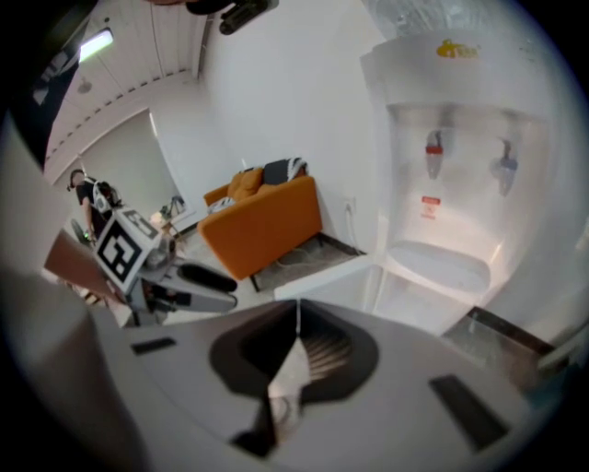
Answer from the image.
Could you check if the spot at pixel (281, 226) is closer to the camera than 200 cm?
Yes.

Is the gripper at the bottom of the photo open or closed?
The gripper appears to be closed, with its tips together.

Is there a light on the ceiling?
Yes, there is.

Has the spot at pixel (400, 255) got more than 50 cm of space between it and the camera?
No.

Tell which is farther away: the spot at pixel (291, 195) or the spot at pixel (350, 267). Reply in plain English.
I'd go with the spot at pixel (291, 195).

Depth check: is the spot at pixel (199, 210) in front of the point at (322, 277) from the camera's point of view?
No.

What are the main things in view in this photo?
Water dispenser, sofa, person, gripper, black-and-white marker, walls, floor

